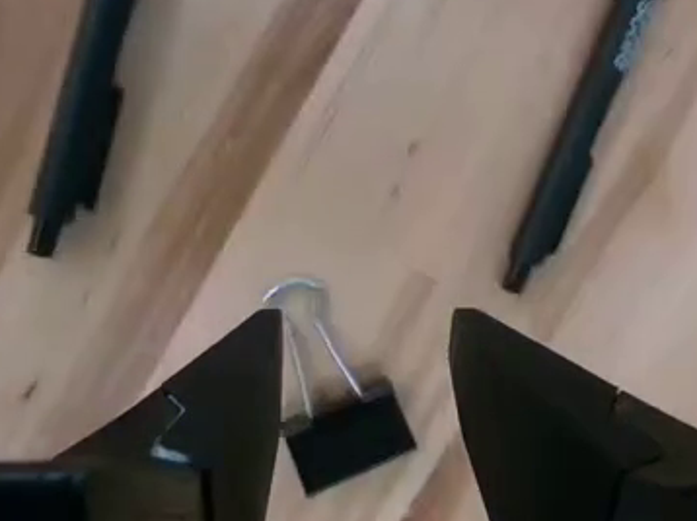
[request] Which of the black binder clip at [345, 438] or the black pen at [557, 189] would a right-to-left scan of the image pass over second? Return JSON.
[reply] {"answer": "the black binder clip"}
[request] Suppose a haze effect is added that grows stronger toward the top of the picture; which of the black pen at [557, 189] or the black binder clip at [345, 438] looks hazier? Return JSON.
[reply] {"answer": "the black pen"}
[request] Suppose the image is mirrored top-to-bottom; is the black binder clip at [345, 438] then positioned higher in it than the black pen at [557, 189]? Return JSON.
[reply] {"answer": "yes"}
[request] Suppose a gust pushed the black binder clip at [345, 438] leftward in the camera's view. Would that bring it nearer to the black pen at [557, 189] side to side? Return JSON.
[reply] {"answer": "no"}
